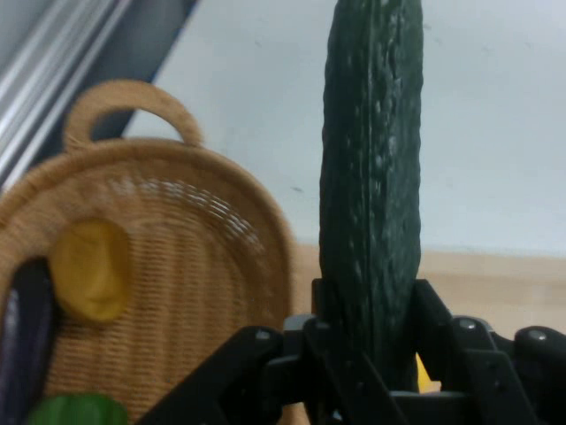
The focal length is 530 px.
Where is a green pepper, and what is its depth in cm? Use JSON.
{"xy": [85, 409], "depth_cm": 36.3}
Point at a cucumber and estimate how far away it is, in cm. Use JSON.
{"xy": [370, 176], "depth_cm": 15.5}
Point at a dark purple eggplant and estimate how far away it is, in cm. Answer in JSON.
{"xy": [30, 320], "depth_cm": 40.5}
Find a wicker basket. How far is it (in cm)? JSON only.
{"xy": [207, 230], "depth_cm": 47.0}
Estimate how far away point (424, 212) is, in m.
0.488
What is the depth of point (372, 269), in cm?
15.5
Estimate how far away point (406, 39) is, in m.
0.159
